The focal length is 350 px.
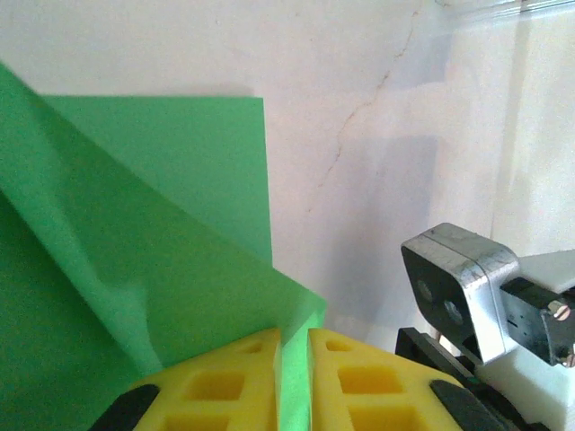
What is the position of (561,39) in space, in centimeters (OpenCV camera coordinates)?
(46.9, -30.1, 59.9)

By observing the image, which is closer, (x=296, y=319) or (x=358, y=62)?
(x=296, y=319)

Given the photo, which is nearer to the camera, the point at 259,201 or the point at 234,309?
the point at 234,309

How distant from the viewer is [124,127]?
3.00 inches

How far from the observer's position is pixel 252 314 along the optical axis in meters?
0.088

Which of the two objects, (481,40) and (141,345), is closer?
(141,345)

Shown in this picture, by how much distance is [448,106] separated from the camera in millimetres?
294

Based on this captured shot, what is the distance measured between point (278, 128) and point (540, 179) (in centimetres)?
66.4

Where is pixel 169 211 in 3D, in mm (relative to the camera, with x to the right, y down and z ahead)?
(-24, -1, 70)

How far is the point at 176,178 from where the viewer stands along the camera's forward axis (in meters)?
0.083

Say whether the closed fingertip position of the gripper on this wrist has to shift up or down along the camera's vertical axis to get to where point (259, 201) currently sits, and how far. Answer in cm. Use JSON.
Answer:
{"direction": "up", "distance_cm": 3.9}

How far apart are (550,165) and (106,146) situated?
72.6cm

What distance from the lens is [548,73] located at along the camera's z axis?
60.9 cm

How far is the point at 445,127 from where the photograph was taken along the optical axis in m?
0.294

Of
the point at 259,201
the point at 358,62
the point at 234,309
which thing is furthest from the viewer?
the point at 358,62

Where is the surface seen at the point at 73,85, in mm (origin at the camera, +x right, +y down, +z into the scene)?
(-42, -25, 69)

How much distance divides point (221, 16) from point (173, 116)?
3.3cm

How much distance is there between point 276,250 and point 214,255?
50 millimetres

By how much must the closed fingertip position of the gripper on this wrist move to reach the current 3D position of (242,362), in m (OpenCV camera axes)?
(-0.011, -0.005, -0.022)

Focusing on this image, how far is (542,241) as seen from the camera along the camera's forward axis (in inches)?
23.95

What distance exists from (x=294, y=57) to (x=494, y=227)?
0.654 metres

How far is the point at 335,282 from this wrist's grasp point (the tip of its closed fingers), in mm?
76

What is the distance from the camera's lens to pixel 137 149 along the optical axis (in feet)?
0.257

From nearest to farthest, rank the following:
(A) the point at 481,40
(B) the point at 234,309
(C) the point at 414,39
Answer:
(B) the point at 234,309, (C) the point at 414,39, (A) the point at 481,40

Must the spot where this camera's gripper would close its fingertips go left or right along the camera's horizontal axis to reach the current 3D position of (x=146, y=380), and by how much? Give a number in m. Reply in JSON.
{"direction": "left", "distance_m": 0.028}

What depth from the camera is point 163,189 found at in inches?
3.13

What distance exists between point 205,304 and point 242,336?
1.4 centimetres
